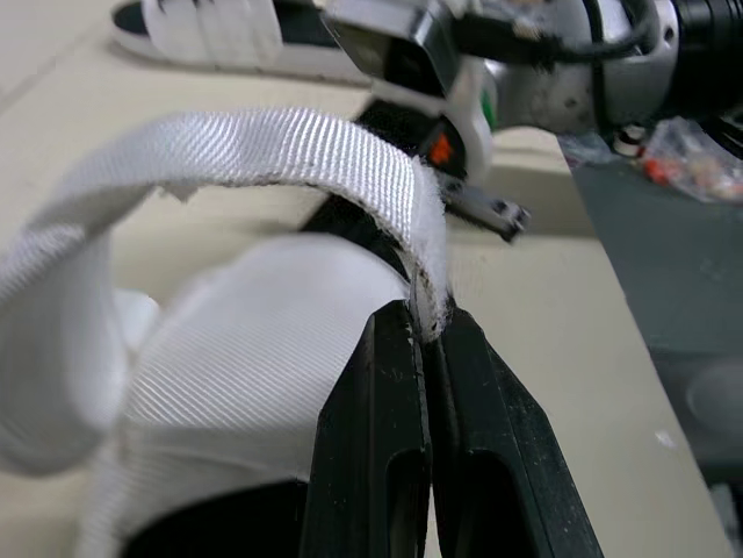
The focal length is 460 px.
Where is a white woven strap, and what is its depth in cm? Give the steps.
Location: (228, 34)
Opposite edges: (149, 33), (280, 33)
Size in pixels = 280 − 149 = 131 px
Physical size ≈ 10.2 cm
Depth = focal length × physical size ÷ size in pixels = 460 × 10.2 ÷ 131 = 35.8 cm
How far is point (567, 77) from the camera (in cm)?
21.8
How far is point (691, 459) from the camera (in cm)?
17.4
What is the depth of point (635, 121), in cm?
23.1
